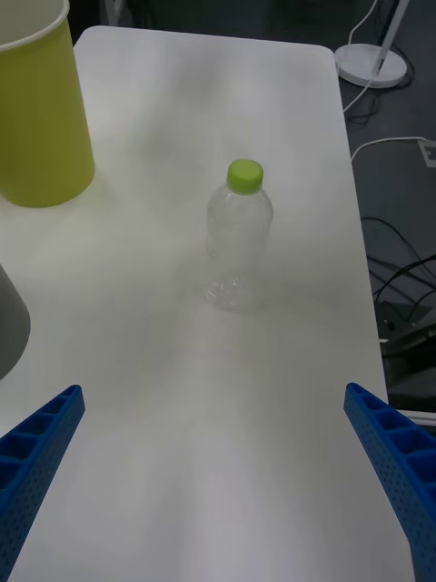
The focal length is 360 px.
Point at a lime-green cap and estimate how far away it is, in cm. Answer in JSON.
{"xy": [241, 176], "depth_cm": 30.0}
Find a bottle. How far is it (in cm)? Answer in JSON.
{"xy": [240, 219], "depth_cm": 32.8}
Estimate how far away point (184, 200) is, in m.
0.569
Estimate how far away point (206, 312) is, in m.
0.466
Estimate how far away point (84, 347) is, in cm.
43.4
